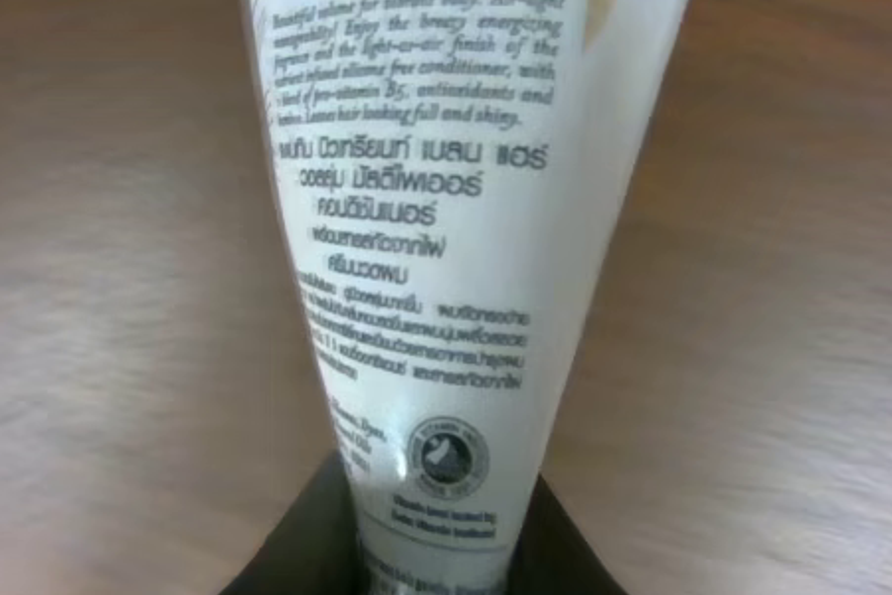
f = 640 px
Prompt: What's the camera's distance to the tube? Answer in a sentence.
Response: The tube has a depth from the camera of 64mm.

Prompt: How far across, left or right, is the tube from the jaws? Answer in a sentence.
Response: Measured sideways from the fingers, the position of the tube is 4mm right.

Prompt: Please report the up or down distance, in the wrist camera image, between the gripper's pointing line and the tube. Answer in a sentence.
Response: In gripper coordinates, the vertical delta from the gripper's pointing axis to the tube is 66mm up.

